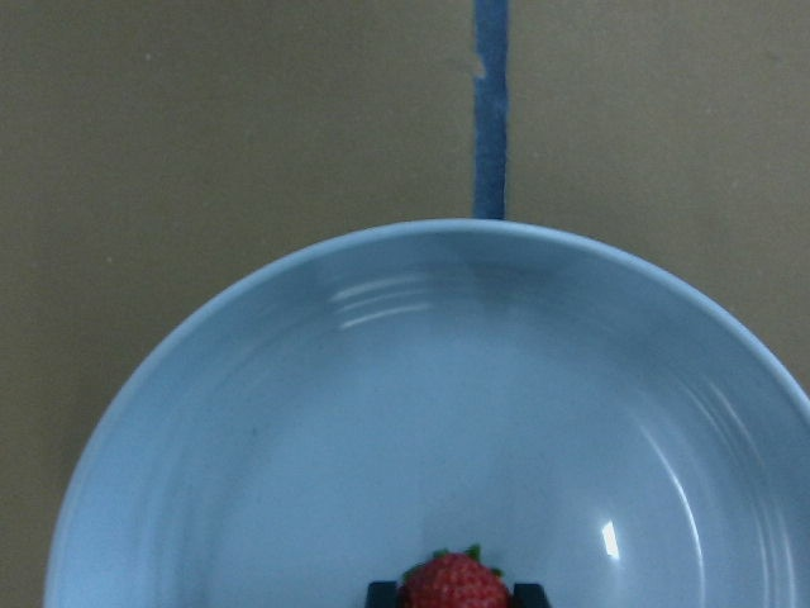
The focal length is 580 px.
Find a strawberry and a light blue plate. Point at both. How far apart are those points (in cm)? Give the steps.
Strawberry: pixel (453, 582), depth ~ 14.9 cm
Light blue plate: pixel (411, 389), depth ~ 15.8 cm
Gap in the image plane ~ 4.9 cm
Depth gap = 15.8 - 14.9 = 0.9 cm
Straight-line distance = sqrt(gap in the image plane**2 + depth gap**2) = sqrt(4.9**2 + 0.9**2) = 5.0 cm
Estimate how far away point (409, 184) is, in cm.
16.3
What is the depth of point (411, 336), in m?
0.156
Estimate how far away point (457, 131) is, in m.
0.163
